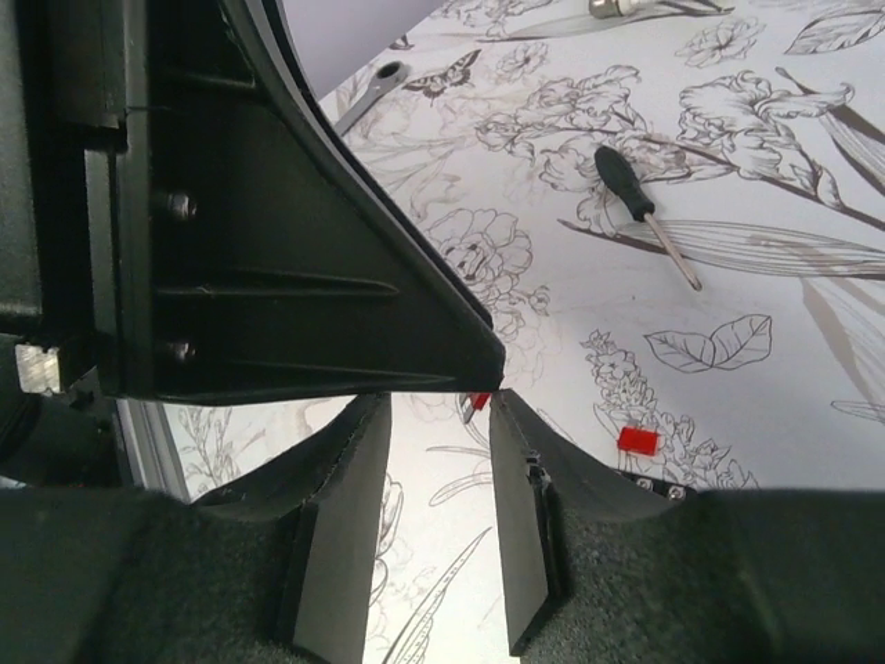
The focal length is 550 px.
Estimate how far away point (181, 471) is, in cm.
40.4
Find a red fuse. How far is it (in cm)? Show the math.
Position in the image: (638, 441)
Opposite edges: (619, 438), (656, 444)
Size in pixels = √((656 - 619)² + (444 - 438)²) = 37 px
True size ≈ 1.9 cm
Distance from the camera = focal length × true size / size in pixels = 550 × 1.9 / 37 = 28.2 cm
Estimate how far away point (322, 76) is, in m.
0.670
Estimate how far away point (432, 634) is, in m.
0.275
